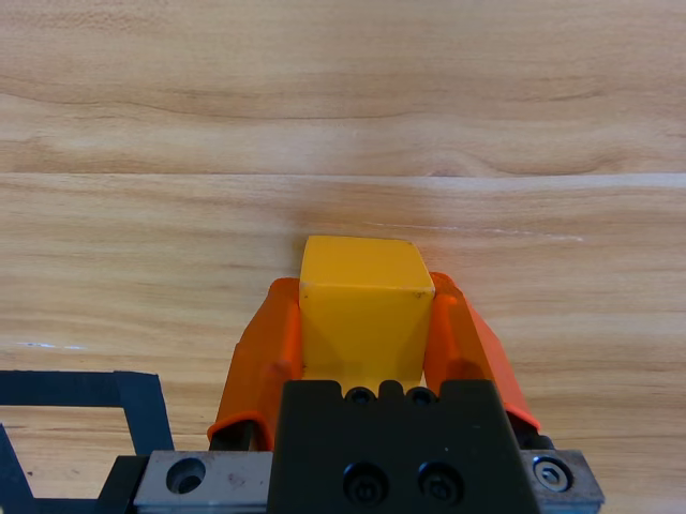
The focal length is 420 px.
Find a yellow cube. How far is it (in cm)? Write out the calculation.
Pixel: (368, 291)
Edges: (301, 312), (428, 319)
Size in the image = sqrt((428 - 301)^2 + (319 - 312)^2) = 127 px
Actual size ≈ 3.8 cm
Depth = focal length * actual size / size in the image = 420 * 3.8 / 127 = 12.6 cm
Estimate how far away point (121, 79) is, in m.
0.135
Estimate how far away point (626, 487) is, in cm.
19.8
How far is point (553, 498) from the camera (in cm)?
7.2
